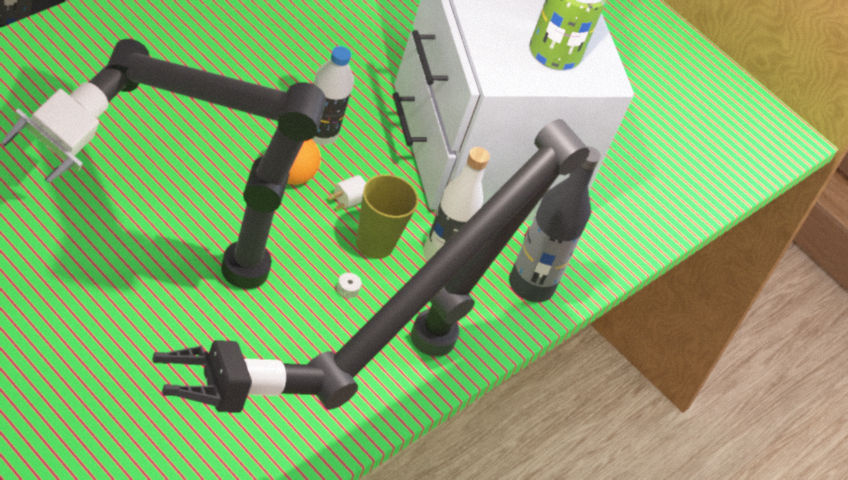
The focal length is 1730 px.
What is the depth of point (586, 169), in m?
2.474
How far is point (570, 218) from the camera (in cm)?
252.5
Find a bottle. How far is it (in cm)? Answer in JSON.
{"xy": [458, 202], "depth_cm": 256.0}
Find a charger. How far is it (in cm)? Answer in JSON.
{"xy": [348, 192], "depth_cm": 267.8}
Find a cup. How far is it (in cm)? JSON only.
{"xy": [384, 214], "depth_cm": 255.6}
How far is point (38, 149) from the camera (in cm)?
263.1
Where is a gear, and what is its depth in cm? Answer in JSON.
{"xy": [349, 285], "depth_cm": 257.9}
